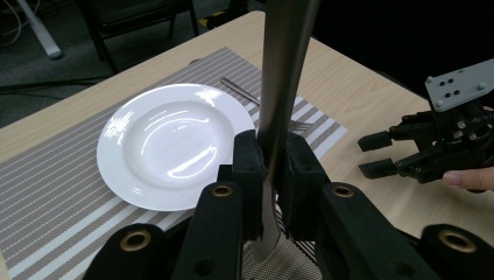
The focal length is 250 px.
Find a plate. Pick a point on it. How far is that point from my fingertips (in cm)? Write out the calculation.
Where the fingertips would meet: at (268, 156), depth ≈ 11.4 cm
Plate: at (166, 142), depth ≈ 37.1 cm
Ahead = object depth - fingertip depth = 37.1 - 11.4 = 25.7 cm
Right of the fingertips ≈ -12.9 cm
Down from the fingertips ≈ -0.3 cm
Straight-line distance = √(ahead² + right² + down²) = √(25.7² + (-12.9)² + (-0.3)²) = 28.8 cm
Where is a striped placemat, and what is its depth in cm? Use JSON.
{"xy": [64, 212], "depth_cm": 31.2}
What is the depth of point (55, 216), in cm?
30.9
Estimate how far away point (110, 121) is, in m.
0.355
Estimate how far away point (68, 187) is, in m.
0.332
